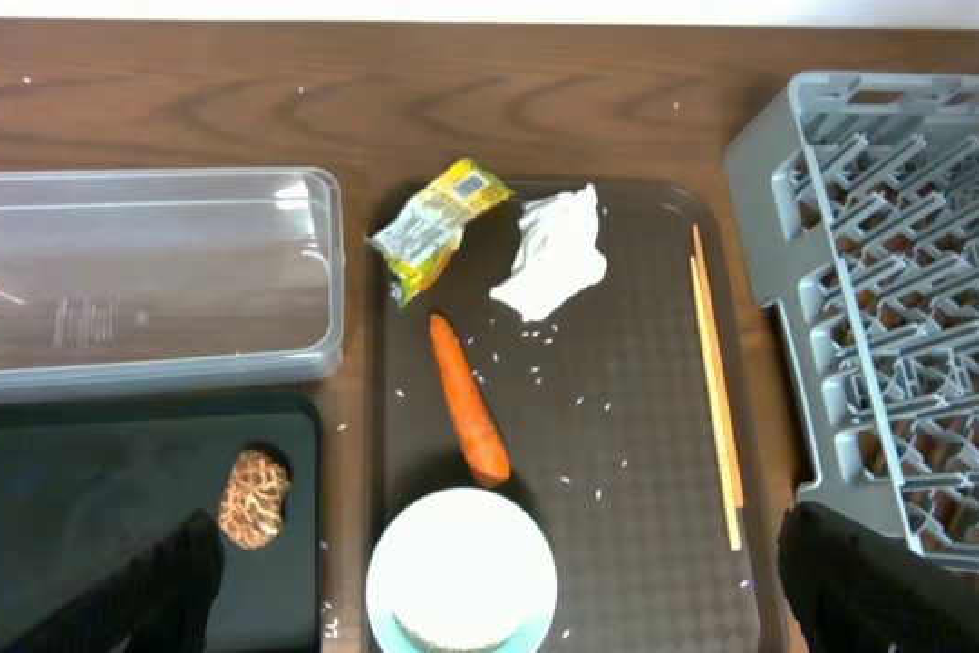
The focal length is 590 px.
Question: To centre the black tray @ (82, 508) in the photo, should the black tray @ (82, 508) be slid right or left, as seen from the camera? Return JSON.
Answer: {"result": "right"}

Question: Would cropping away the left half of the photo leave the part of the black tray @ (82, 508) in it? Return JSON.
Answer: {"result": "no"}

